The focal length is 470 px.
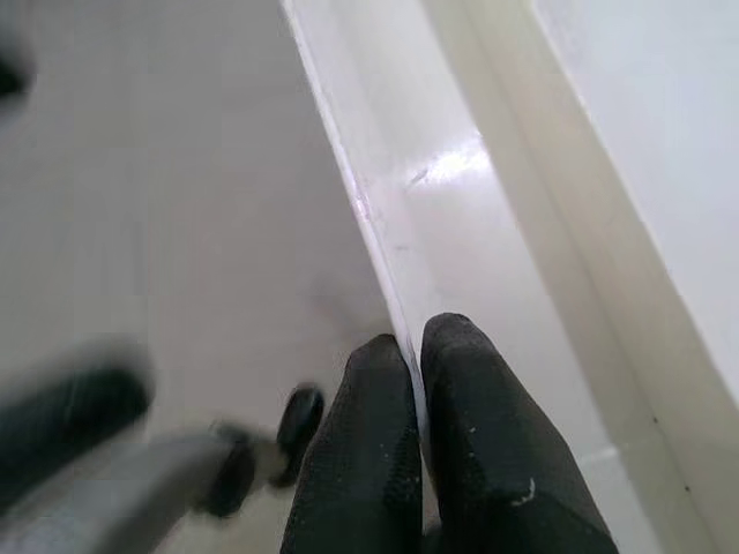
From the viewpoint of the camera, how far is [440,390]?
7.2 cm

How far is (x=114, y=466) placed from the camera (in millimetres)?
78

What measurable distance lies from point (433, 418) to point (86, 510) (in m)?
0.05

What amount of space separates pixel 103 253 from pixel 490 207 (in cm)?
90.5

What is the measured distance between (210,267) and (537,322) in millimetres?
788

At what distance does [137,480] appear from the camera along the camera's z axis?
0.08 m

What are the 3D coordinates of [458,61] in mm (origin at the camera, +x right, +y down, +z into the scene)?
(36, -82, 185)

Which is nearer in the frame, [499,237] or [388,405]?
[388,405]

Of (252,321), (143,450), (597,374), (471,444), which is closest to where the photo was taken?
(471,444)

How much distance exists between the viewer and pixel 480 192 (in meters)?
0.17

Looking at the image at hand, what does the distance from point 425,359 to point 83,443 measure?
0.263 feet

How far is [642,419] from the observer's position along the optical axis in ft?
0.49

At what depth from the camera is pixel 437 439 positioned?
7.1cm

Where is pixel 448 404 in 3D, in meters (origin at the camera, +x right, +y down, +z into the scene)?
(0.012, 0.019, 0.069)

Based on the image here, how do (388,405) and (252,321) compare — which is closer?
(388,405)

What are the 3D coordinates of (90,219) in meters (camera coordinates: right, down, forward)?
(-0.529, -0.100, 0.904)

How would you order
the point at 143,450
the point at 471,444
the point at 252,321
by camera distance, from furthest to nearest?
the point at 252,321 → the point at 143,450 → the point at 471,444

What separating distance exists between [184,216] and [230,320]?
0.22 metres

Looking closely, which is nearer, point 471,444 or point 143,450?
point 471,444

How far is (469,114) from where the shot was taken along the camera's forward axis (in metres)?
0.18

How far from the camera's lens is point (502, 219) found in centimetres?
16.7

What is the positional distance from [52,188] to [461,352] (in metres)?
1.06

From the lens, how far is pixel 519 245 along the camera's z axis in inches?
6.48
